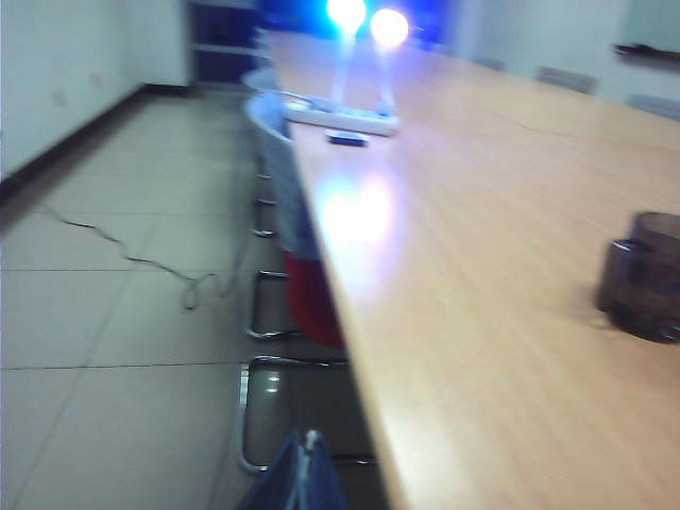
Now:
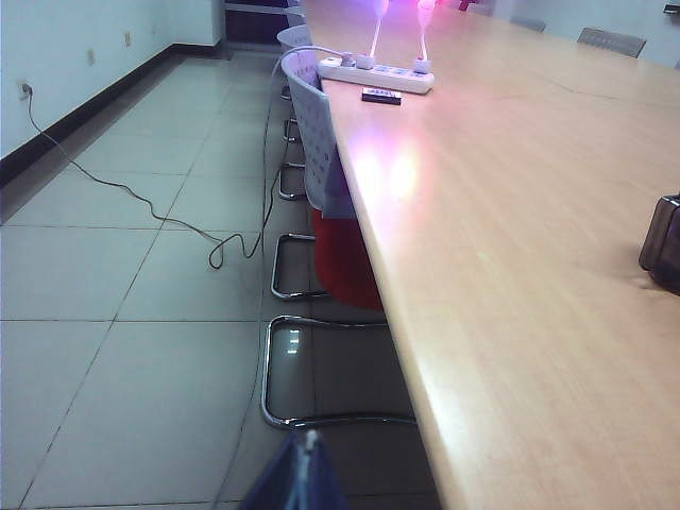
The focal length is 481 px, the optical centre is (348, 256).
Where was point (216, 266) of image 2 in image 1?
[190, 307]
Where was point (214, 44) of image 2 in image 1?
[185, 83]
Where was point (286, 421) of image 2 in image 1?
[262, 467]
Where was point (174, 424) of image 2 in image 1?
[146, 476]
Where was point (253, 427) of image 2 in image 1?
[229, 474]
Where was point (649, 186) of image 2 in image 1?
[606, 224]
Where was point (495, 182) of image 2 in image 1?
[458, 223]
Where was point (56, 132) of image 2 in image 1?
[25, 174]
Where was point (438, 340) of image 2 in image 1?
[402, 391]
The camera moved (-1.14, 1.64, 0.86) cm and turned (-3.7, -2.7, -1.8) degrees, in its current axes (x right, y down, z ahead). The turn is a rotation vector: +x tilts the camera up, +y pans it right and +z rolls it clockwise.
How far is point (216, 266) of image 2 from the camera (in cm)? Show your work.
Same point in image 1: (190, 307)
Lens distortion: small
Corrected for the turn = (190, 307) rotated by (3.7, 2.7, 1.8) degrees = (214, 271)
Shift in y = 271 − 266 = 5 px, too small to triangulate
Depth ≈ 185.6 cm
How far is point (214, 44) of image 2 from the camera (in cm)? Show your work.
Same point in image 1: (185, 83)
Lens distortion: small
Corrected for the turn = (185, 83) rotated by (3.7, 2.7, 1.8) degrees = (212, 45)
Shift in x = 212 − 214 = -2 px, too small to triangulate
Depth ≈ 523.5 cm
